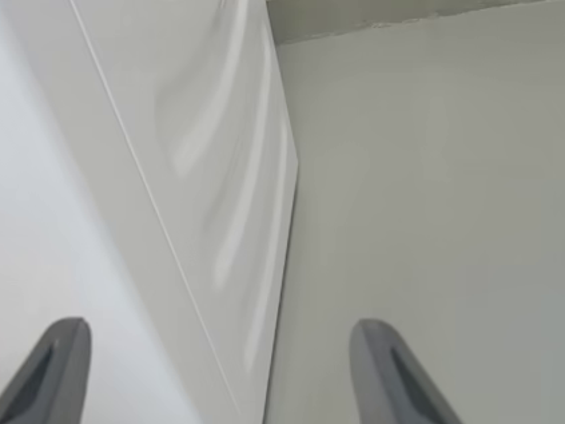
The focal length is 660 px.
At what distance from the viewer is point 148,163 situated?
32.6 centimetres

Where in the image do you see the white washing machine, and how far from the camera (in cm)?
(40, 86), 23.8 cm

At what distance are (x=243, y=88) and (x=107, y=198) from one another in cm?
25.7

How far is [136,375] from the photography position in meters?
0.350

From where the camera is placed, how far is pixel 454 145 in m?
0.732

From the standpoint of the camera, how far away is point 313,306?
0.602 meters

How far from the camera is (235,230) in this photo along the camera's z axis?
1.546 feet

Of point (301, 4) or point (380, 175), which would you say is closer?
point (380, 175)

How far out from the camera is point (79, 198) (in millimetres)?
268

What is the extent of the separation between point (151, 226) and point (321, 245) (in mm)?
346

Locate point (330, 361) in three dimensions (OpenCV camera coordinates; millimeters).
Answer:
(39, 126, 555)

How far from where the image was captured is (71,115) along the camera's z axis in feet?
0.843

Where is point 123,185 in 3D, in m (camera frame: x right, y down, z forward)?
(-0.073, -0.012, 0.297)

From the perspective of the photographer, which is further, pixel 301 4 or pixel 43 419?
pixel 301 4

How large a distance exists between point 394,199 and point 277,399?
250mm

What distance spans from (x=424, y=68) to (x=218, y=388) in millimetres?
576

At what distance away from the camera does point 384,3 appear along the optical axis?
0.902 meters

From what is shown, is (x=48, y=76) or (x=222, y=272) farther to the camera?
(x=222, y=272)
